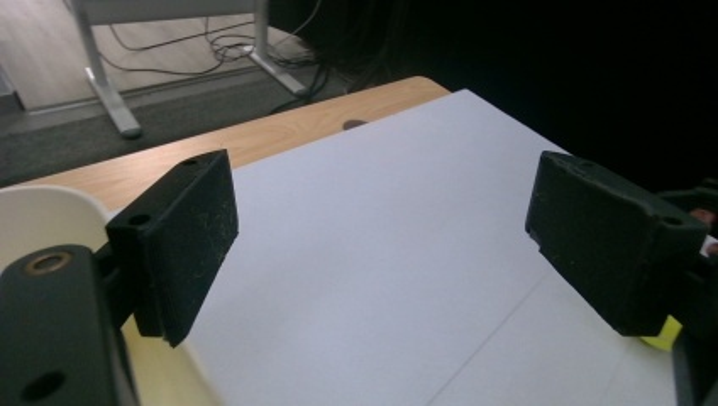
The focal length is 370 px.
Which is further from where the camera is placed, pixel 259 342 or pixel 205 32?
pixel 205 32

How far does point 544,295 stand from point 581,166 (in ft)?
1.067

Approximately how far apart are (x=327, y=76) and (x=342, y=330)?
6.266 ft

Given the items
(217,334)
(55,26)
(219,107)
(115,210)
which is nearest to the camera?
(217,334)

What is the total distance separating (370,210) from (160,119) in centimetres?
141.5

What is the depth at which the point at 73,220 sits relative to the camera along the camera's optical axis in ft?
0.570

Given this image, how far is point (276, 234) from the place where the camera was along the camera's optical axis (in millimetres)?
353

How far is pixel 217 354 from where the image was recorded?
26.4 centimetres

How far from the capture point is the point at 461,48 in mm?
1414

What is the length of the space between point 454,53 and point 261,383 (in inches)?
57.51

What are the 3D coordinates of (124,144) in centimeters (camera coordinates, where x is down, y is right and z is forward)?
(-21.7, -86.6, 134.8)

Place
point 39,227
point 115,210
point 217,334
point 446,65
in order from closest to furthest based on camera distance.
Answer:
1. point 39,227
2. point 217,334
3. point 115,210
4. point 446,65

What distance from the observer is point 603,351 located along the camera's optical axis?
13.14 inches

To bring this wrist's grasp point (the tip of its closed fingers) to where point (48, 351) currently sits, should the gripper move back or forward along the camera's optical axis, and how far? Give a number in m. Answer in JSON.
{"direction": "back", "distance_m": 0.063}

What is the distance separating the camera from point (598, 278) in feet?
0.266

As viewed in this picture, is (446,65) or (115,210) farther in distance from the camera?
(446,65)

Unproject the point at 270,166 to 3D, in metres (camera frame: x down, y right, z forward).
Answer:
(-0.042, -0.102, 0.422)

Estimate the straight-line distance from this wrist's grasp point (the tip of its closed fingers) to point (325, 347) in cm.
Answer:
21.4

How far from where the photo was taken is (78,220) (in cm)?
17.2

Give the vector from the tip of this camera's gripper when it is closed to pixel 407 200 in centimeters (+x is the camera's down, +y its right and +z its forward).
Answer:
(0.2, 5.2, 32.1)

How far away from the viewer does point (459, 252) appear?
386 mm

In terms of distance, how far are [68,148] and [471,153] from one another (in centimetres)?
140.9

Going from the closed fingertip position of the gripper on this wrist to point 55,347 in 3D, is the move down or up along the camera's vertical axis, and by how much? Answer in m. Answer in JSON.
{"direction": "down", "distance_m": 0.023}

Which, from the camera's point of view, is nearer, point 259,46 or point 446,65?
point 446,65

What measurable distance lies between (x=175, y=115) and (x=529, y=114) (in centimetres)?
138.8

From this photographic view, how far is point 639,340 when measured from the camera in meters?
0.350

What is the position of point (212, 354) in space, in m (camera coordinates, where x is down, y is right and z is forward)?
(0.109, -0.105, 0.263)
